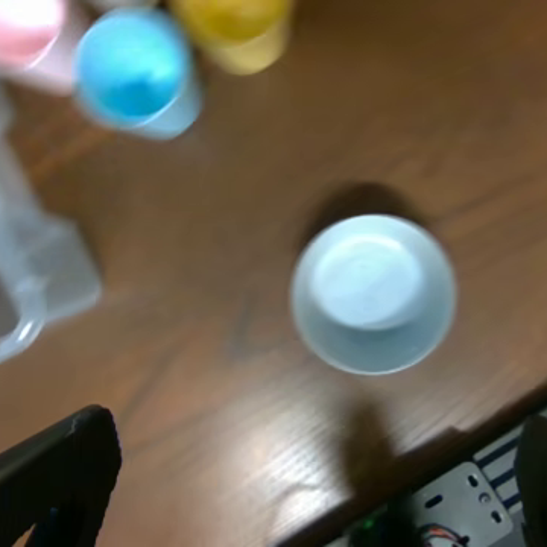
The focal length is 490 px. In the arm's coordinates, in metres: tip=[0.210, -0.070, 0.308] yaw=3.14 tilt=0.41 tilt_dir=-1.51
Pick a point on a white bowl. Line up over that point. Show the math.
White bowl: pixel (373, 287)
Spot straight below the gripper: (322, 306)
Gap right in the image ≈ 0.042 m
Gap up in the image ≈ 0.016 m
Image right, in the arm's axes = (cos(yaw), sin(yaw)) = (cos(3.14), sin(3.14)) = (-1.000, 0.002)
Image up, in the arm's axes = (-sin(yaw), cos(yaw)) = (-0.002, -1.000)
Move = gap right × image right + gap up × image up = 0.042 × (-1.000, 0.002) + 0.016 × (-0.002, -1.000) = (-0.042, -0.016) m
New position = tip + move = (0.210, -0.070) + (-0.042, -0.016) = (0.168, -0.086) m
Distance to move = √((-0.042)² + (-0.016)²) = 0.045 m
Lined up already (within 0.02 m)? 0.045 ≥ 0.02, so no
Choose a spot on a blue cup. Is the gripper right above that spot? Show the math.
Blue cup: pixel (140, 96)
Spot straight below the gripper: (322, 306)
Gap right in the image ≈ -0.144 m
Gap up in the image ≈ 0.168 m
Image right, in the arm's axes = (cos(yaw), sin(yaw)) = (cos(3.14), sin(3.14)) = (-1.000, 0.002)
Image up, in the arm's axes = (-sin(yaw), cos(yaw)) = (-0.002, -1.000)
Move = gap right × image right + gap up × image up = -0.144 × (-1.000, 0.002) + 0.168 × (-0.002, -1.000) = (0.144, -0.168) m
New position = tip + move = (0.210, -0.070) + (0.144, -0.168) = (0.354, -0.238) m
Distance to move = √(0.144² + (-0.168)²) = 0.221 m
Lined up (within 0.02 m)? 0.221 ≥ 0.02, so no
